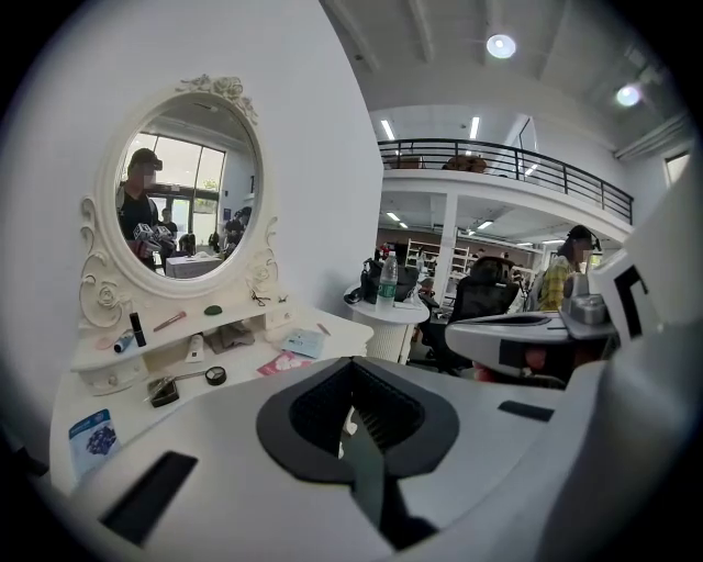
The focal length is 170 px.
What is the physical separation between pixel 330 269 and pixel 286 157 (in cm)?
67.6

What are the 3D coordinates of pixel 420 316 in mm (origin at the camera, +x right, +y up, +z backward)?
(383, -207, -850)

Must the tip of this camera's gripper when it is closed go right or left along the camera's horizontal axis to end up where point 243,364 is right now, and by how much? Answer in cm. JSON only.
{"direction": "left", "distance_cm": 28.2}

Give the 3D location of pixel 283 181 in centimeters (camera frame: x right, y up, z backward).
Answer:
(-26.8, 39.7, -59.3)

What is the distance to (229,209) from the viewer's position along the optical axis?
457mm

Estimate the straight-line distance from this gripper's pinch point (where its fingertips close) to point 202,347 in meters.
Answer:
0.515

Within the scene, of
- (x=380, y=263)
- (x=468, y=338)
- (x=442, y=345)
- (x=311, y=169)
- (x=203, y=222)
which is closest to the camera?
(x=468, y=338)

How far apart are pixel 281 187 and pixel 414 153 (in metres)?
4.104

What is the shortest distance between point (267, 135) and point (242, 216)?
0.320m

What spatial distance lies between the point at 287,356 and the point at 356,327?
324 mm

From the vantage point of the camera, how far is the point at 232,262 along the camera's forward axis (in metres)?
0.489

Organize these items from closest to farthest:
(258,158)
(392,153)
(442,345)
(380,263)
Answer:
(258,158), (380,263), (442,345), (392,153)

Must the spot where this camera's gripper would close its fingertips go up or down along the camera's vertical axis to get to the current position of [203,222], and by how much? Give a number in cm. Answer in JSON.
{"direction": "up", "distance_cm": 22.6}

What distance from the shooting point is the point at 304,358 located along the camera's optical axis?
16.65 inches

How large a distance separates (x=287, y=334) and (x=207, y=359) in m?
0.259

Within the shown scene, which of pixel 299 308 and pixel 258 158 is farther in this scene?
pixel 299 308

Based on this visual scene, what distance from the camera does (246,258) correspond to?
1.735ft

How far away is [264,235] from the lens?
57.4 cm

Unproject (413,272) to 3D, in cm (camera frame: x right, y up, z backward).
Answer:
(44.7, 4.2, -111.6)

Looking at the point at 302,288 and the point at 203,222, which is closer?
the point at 203,222

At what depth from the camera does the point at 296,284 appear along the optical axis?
0.793 metres

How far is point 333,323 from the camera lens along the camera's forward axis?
0.677 m

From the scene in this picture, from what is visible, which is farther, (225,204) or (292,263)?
(292,263)

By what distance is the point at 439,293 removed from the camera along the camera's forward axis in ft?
10.336

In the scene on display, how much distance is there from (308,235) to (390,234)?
5453mm

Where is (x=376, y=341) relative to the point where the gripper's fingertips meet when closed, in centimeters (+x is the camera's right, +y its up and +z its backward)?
(14.2, -30.6, -78.9)

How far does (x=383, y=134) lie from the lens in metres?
3.994
